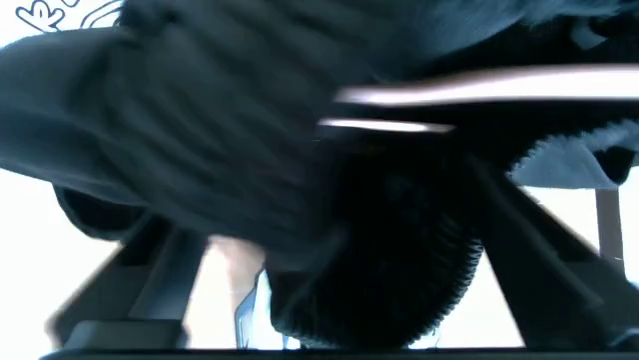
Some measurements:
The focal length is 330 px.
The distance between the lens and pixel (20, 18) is 315 mm.
